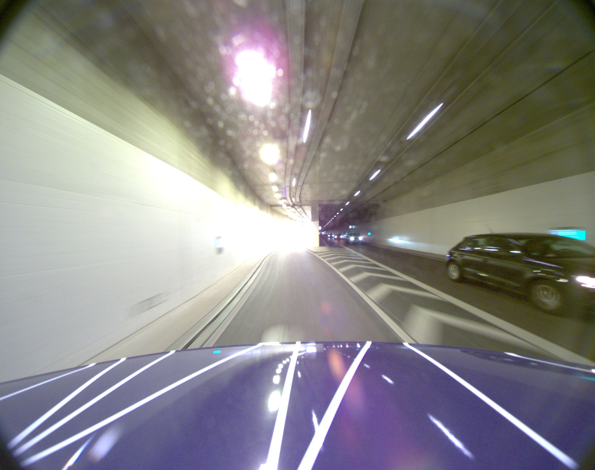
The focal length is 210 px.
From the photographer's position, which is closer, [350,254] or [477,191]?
[477,191]

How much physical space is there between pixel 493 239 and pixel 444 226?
143 inches

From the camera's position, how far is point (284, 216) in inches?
1353

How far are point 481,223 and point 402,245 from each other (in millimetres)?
9330

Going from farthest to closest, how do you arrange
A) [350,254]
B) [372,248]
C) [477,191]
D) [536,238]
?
1. [372,248]
2. [350,254]
3. [477,191]
4. [536,238]

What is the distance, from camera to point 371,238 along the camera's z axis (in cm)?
3018

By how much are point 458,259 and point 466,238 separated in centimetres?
617

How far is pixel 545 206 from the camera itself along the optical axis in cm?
691

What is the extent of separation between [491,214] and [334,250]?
15.1m

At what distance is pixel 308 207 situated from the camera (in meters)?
24.5

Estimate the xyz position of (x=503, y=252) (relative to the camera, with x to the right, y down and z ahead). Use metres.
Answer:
(5.59, 0.42, 5.70)

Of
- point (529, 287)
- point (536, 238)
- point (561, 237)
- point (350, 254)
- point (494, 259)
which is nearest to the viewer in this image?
point (529, 287)

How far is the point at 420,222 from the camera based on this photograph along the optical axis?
1547 cm

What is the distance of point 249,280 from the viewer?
26.4 ft

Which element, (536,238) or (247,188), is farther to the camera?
(247,188)

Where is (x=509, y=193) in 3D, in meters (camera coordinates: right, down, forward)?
(8.29, -1.74, 8.23)

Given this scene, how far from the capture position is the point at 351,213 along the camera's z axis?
33514mm

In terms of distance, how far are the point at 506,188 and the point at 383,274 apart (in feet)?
19.3

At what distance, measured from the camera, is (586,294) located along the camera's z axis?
370 cm

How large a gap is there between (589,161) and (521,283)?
491cm

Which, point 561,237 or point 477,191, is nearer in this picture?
point 561,237

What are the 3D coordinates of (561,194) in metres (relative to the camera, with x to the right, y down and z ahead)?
(8.09, -1.31, 6.43)

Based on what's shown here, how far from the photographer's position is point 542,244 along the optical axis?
700 centimetres
